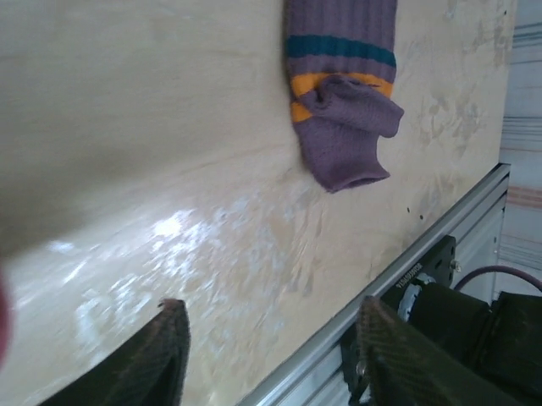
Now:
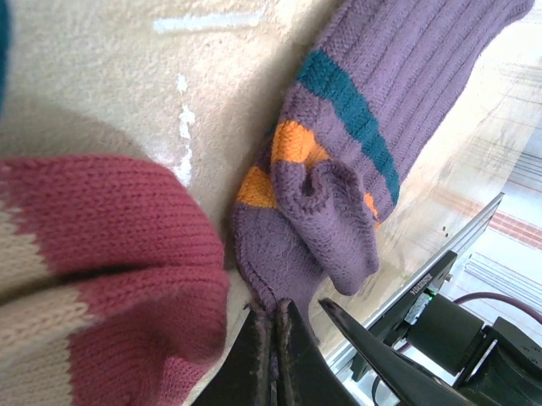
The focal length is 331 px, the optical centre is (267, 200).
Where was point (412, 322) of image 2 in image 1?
[405, 318]
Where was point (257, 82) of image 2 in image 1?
moved
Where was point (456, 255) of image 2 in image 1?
[452, 238]
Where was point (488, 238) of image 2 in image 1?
[511, 216]
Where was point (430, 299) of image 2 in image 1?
[420, 289]
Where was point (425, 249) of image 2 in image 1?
[389, 235]
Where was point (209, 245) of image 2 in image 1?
moved
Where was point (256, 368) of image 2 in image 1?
on the gripper
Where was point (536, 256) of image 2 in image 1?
out of view
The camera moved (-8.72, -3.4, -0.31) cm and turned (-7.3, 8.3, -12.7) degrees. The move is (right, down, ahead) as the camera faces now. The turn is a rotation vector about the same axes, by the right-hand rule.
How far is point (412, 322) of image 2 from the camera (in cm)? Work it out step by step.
In image 1: (405, 318)
Lens distortion: small
With the camera's turn undone = (405, 318) rotated by (7.3, -8.3, 12.7) degrees = (326, 289)
Disparity in x = 326 − 412 = -86 px
Pixels from centre = 326 − 267 = 59 px
Depth = (focal length × move right − pixels from centre × move ahead) / disparity = (331 × (-8.72) − 59 × (-0.31)) / (-86) = (-2886.32 − (-18.29)) / (-86) = -2868.03 / (-86) = 33.3 cm
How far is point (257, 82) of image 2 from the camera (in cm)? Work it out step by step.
In image 1: it moved, so can't triangulate
Depth ≈ 8.0 cm
